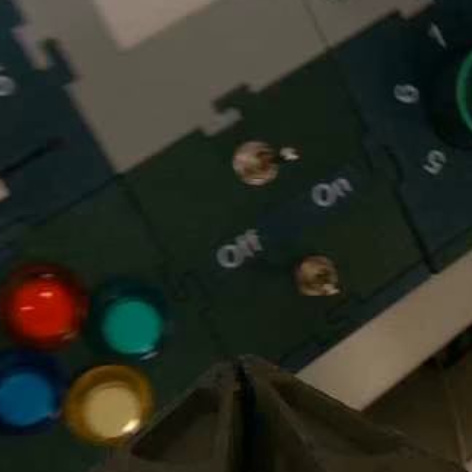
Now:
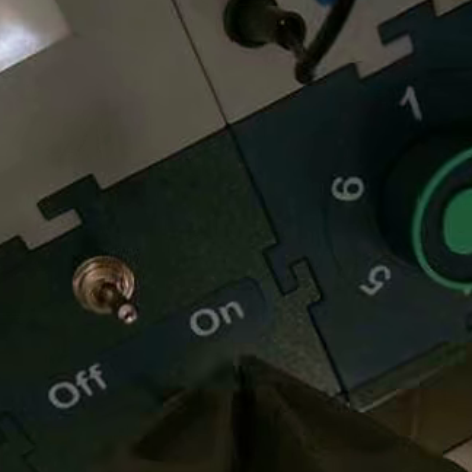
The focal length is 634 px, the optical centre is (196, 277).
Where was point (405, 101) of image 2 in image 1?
[432, 34]
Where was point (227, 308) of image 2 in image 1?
[338, 183]
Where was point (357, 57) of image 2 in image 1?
[400, 6]
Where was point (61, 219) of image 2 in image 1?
[228, 114]
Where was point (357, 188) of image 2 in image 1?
[413, 93]
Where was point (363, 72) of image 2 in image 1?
[405, 16]
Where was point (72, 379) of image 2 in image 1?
[234, 242]
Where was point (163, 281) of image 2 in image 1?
[295, 161]
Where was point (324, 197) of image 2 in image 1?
[392, 100]
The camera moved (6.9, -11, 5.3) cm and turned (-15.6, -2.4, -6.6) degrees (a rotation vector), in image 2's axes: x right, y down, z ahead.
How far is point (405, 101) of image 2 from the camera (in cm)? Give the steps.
Match in image 1: (432, 34)
Lens distortion: small
Corrected for the turn = (432, 34) rotated by (15.6, 2.4, 6.6) degrees = (545, -162)
Shift in y = -162 − 101 = -263 px
Pixels from centre = -162 − 277 = -439 px
Depth = (focal length × move down − pixels from centre × move ahead) / shift = (634 × (-11) − (-439) × 5.3) / (-263) = (-6974 − (-2326.7)) / (-263) = -4647.3 / (-263) = 17.7 cm
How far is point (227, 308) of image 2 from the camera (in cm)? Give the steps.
Match in image 1: (338, 183)
Lens distortion: small
Corrected for the turn = (338, 183) rotated by (15.6, 2.4, 6.6) degrees = (400, 13)
Shift in y = 13 − 308 = -295 px
Pixels from centre = 13 − 277 = -264 px
Depth = (focal length × move down − pixels from centre × move ahead) / shift = (634 × (-11) − (-264) × 5.3) / (-295) = (-6974 − (-1399.2)) / (-295) = -5574.8 / (-295) = 18.9 cm
